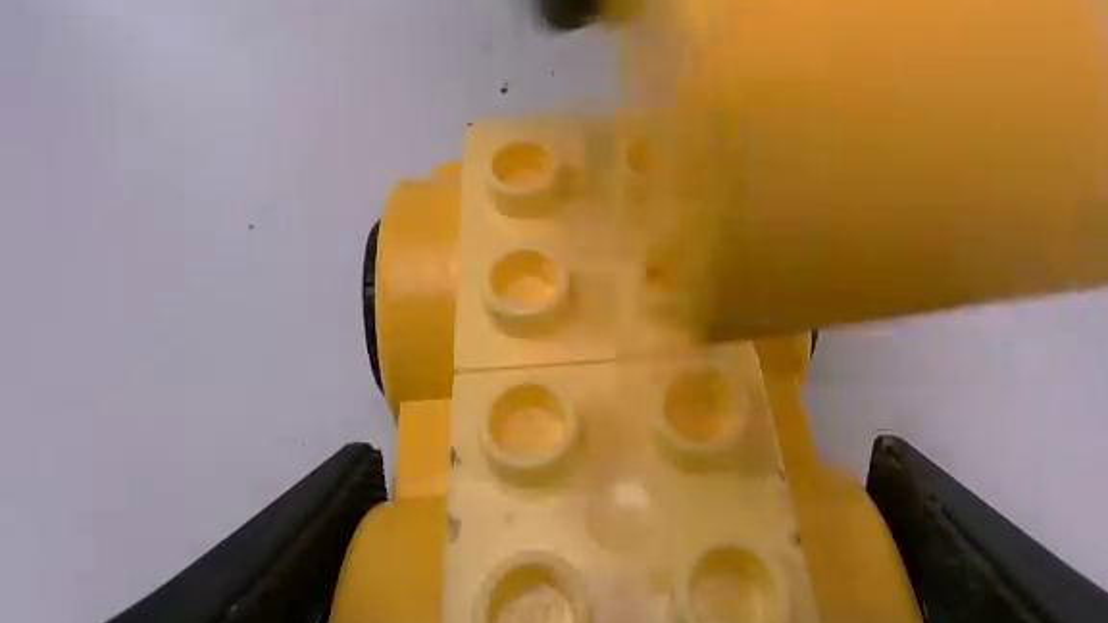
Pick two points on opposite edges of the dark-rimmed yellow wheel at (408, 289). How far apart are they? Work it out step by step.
True size: about 2.6 cm
Endpoints: (404, 401), (413, 182)
Size in pixels = sqrt((413 - 404)^2 + (401 - 182)^2) = 219 px
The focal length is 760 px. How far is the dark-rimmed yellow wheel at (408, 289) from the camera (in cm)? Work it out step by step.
Distance from the camera = focal length * true size / size in pixels = 760 * 2.6 / 219 = 9.0 cm
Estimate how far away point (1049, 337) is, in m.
0.124
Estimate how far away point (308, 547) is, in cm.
6.8
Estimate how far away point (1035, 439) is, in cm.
11.3
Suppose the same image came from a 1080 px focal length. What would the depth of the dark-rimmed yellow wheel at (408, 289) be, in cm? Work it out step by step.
Distance from the camera = focal length * true size / size in pixels = 1080 * 2.6 / 219 = 12.8 cm
